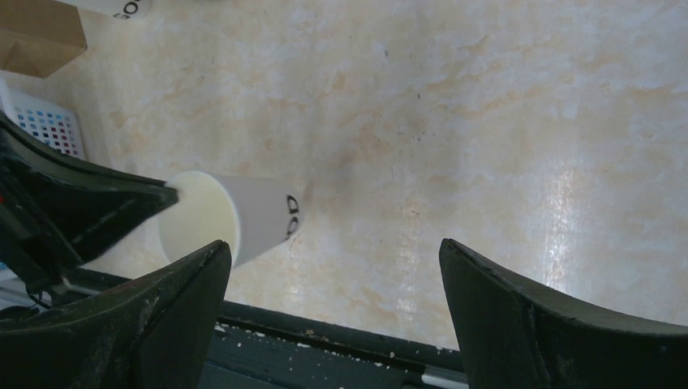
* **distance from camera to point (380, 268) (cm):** 38
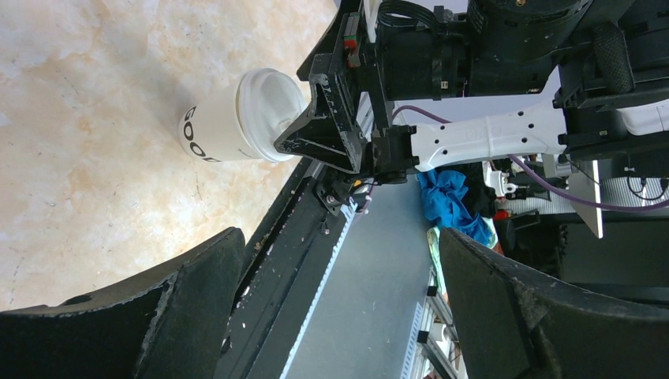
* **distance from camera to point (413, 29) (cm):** 23
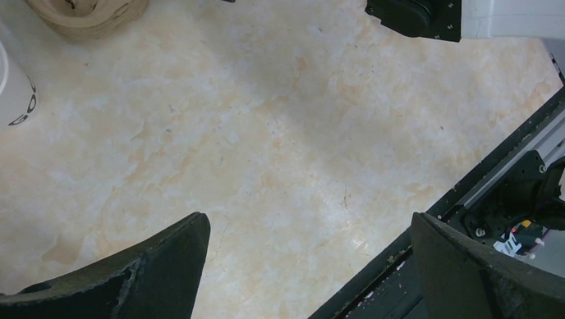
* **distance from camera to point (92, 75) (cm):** 41
